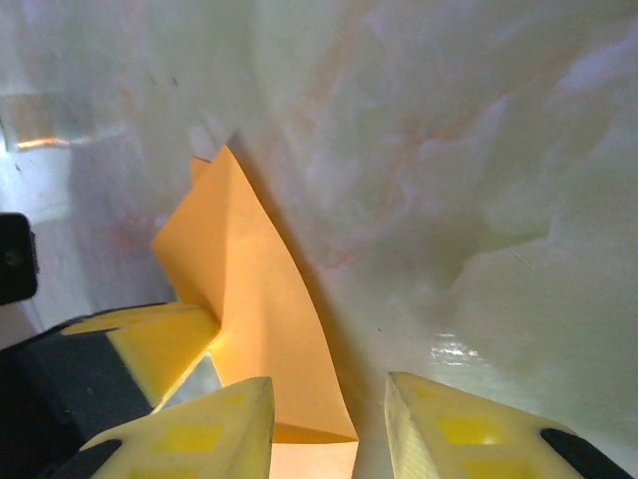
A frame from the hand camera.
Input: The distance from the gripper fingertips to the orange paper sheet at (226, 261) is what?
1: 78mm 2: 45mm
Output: 1: 78mm
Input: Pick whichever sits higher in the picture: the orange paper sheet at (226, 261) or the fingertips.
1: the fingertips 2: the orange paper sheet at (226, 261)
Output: 2: the orange paper sheet at (226, 261)
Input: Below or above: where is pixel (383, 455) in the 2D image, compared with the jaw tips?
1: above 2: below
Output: 2: below
